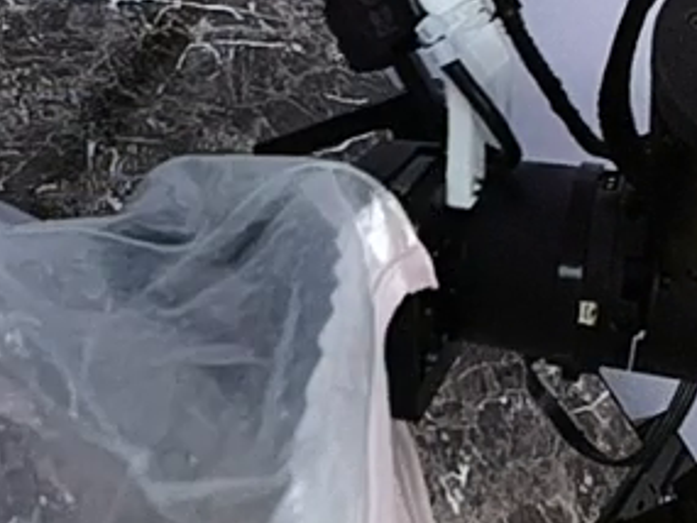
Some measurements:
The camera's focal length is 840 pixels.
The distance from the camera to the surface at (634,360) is 8.8 inches.
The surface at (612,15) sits 29.8 inches from the camera.
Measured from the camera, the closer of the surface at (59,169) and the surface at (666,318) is the surface at (666,318).
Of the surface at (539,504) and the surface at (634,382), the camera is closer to the surface at (539,504).
